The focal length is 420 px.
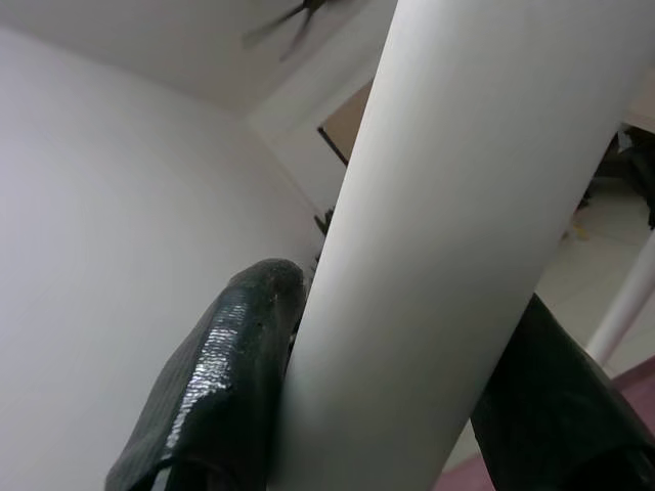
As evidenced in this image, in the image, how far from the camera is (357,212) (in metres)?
0.060

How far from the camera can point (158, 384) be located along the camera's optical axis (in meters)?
0.060

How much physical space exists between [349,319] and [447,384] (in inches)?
0.72

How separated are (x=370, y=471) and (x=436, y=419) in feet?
0.044

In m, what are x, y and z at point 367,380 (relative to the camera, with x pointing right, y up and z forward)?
(0.006, -0.020, 0.063)

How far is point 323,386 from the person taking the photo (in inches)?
2.52

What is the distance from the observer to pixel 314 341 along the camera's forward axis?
64mm

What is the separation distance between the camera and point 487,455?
65 mm

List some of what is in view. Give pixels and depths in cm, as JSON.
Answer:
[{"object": "white leg", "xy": [449, 224], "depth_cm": 5.7}]

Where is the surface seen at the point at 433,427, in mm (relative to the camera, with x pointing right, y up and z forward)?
(16, -29, 65)

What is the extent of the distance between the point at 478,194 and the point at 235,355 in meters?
0.042

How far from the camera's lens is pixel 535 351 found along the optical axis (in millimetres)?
62

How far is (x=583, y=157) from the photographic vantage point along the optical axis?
0.189 feet

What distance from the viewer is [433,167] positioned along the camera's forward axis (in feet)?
0.185

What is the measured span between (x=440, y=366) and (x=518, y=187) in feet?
0.092
